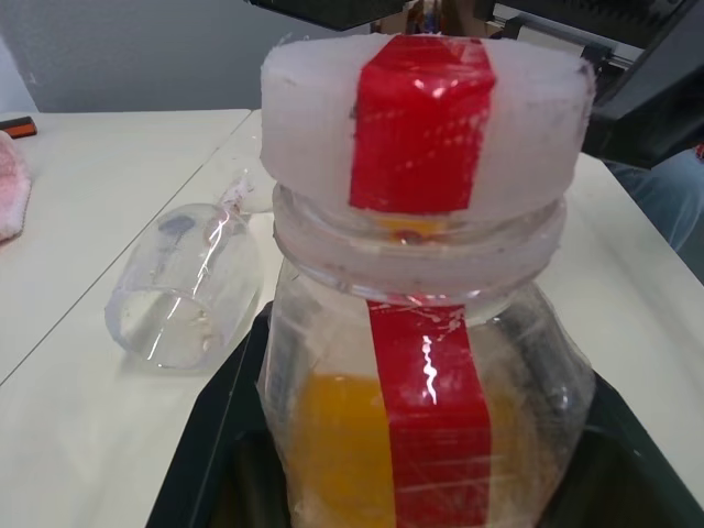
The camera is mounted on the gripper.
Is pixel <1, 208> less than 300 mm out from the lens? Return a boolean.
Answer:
False
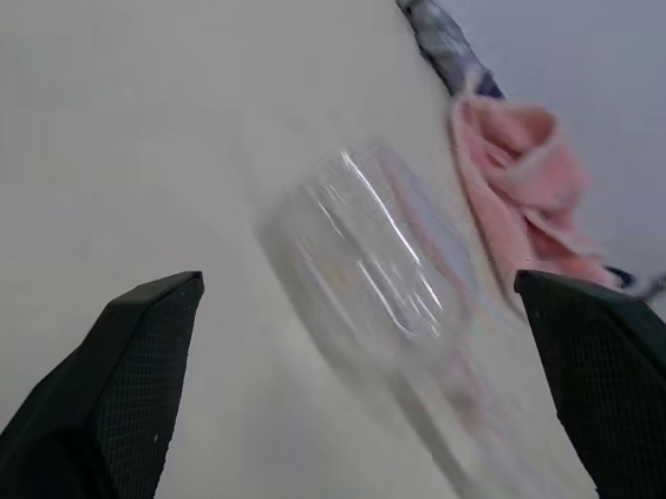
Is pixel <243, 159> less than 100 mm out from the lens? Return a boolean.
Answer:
False
